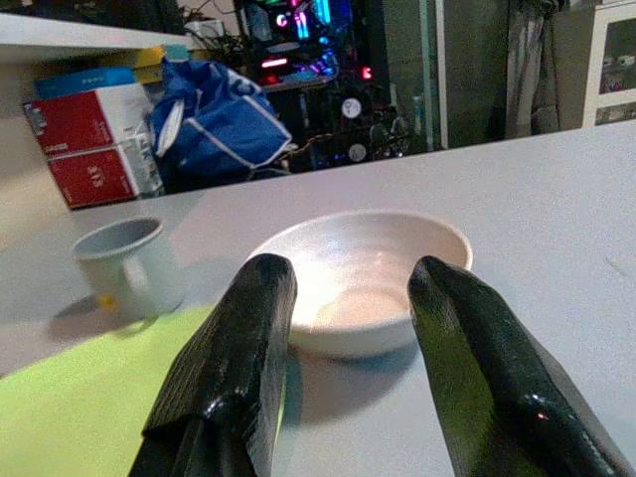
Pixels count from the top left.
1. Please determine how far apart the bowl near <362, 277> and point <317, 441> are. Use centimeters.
14.1 cm
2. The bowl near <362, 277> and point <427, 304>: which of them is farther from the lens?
the bowl near <362, 277>
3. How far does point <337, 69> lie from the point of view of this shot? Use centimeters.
123.3 cm
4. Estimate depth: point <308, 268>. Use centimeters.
33.0 cm
